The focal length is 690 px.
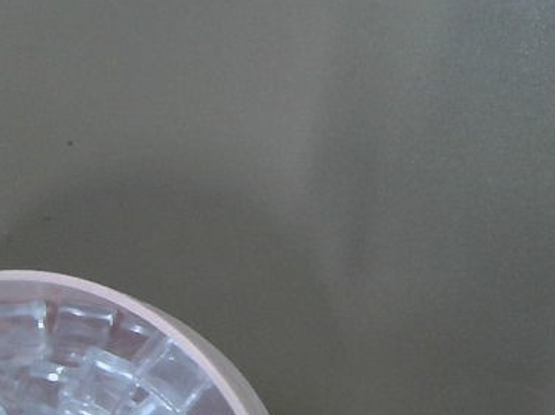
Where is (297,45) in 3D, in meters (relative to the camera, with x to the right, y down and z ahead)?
(0.010, -0.079, 0.334)

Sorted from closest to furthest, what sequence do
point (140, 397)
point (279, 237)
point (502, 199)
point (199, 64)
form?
1. point (140, 397)
2. point (502, 199)
3. point (279, 237)
4. point (199, 64)

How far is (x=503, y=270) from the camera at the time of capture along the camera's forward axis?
294 millimetres

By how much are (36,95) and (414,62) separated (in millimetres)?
196

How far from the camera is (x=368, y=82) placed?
0.322 m

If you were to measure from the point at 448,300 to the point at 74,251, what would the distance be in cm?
18.7

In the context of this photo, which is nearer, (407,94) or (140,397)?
(140,397)

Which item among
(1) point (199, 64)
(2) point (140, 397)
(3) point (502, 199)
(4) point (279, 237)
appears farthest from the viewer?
(1) point (199, 64)

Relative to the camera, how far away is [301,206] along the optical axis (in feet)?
1.064

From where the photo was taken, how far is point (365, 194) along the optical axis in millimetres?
316

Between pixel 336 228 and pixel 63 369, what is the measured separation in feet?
0.425

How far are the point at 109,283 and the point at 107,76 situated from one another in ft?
0.345

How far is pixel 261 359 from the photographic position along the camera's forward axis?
32.2 cm

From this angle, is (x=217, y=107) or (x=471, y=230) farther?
(x=217, y=107)

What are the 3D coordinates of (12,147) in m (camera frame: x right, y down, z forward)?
(-0.136, -0.031, 0.374)

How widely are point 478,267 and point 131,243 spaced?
0.554 ft

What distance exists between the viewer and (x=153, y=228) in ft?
1.133

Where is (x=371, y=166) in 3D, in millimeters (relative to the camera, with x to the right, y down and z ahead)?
(44, -19, 317)

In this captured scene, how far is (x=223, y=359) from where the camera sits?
26.0cm

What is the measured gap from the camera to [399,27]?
320 millimetres

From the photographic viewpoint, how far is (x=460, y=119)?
0.307 metres

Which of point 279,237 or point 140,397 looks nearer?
point 140,397

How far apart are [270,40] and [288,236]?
96 millimetres
